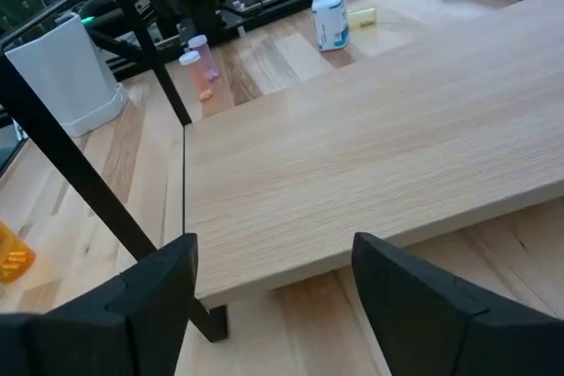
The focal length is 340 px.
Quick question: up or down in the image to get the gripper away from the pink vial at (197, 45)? Down
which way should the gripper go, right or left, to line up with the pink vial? Left
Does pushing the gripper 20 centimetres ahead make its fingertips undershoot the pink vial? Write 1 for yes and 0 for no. 1
